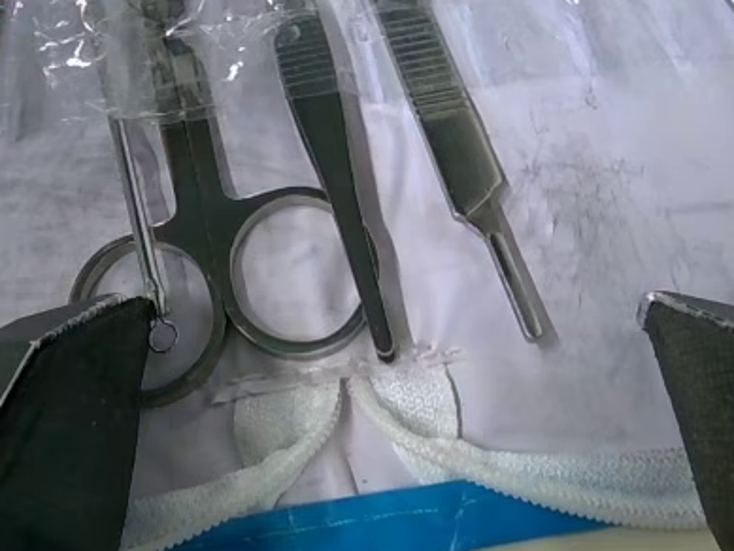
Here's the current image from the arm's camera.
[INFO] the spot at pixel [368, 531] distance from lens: 9.2 centimetres
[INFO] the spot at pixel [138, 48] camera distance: 12.5 centimetres
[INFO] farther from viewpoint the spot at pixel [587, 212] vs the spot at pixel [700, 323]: the spot at pixel [587, 212]
